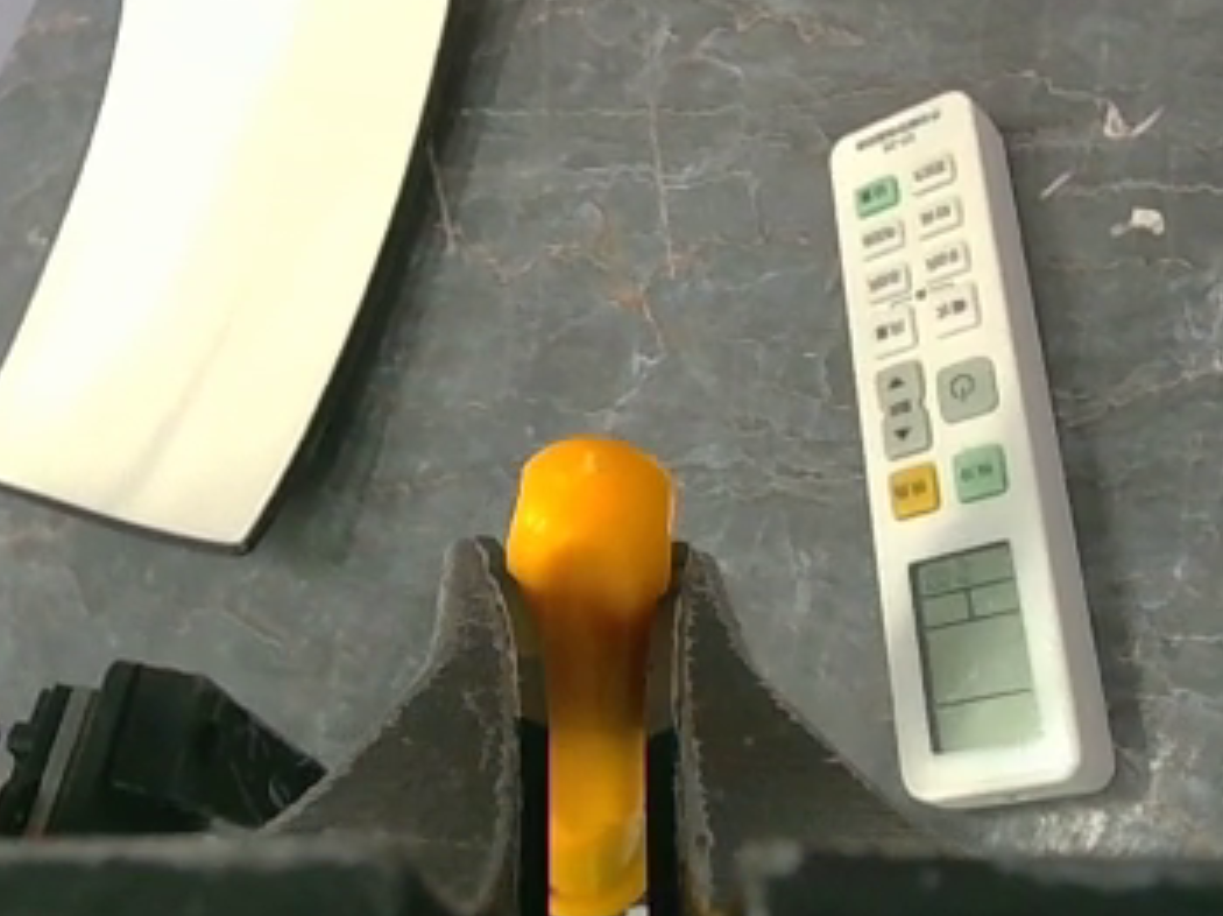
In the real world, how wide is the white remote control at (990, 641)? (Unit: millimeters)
That'd be about 38 mm.

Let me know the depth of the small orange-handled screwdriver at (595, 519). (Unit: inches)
Approximately 4.9 in.

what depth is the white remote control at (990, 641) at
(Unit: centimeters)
The depth is 25.4 cm.

